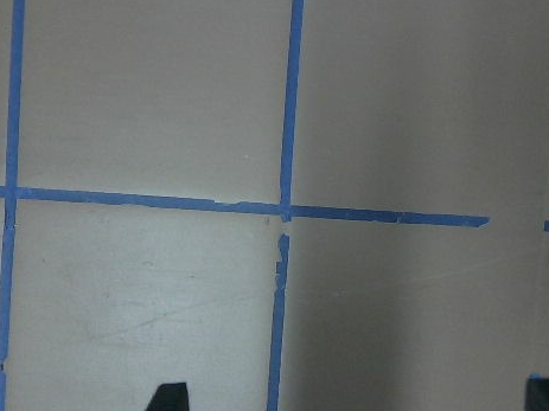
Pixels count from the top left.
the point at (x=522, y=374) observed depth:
496 mm
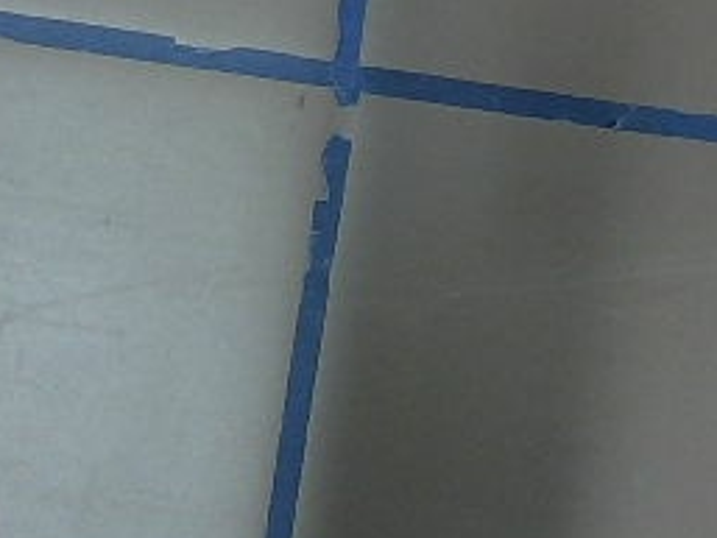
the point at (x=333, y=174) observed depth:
472 mm
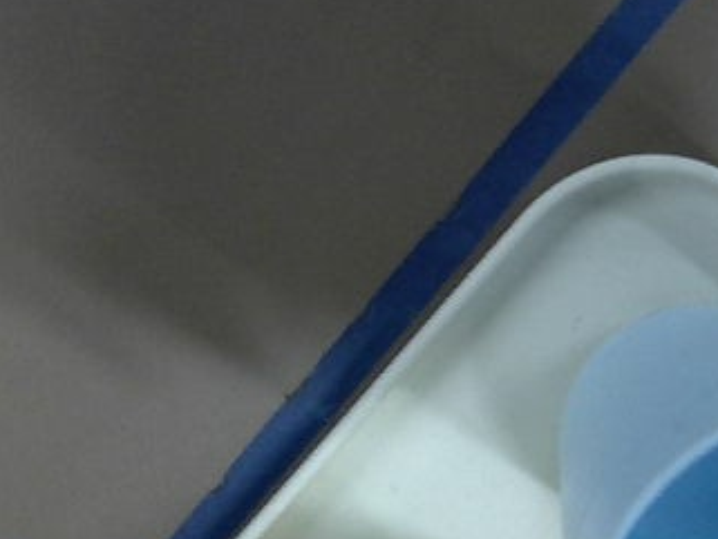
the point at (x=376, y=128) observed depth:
211 mm
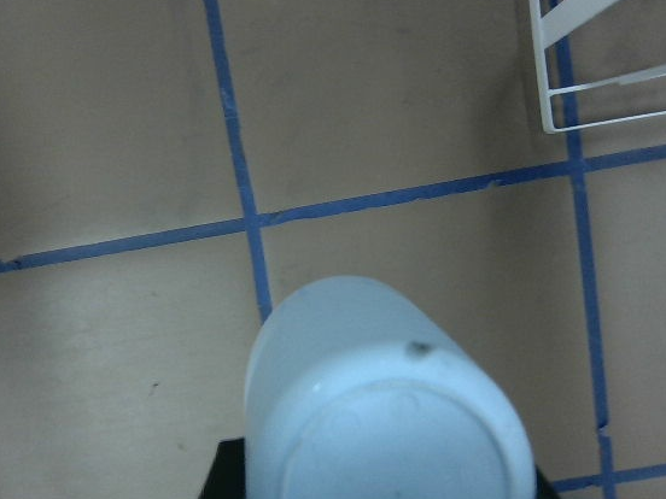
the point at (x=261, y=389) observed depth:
138 mm
